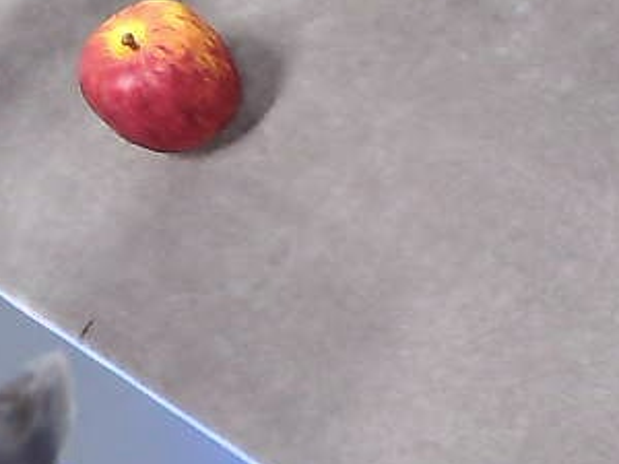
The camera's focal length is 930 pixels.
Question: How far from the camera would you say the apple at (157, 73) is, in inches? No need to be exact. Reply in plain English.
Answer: From the lens, the apple at (157, 73) is about 17 in away.

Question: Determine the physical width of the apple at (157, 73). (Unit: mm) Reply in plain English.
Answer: The apple at (157, 73) has a width of 77 mm.

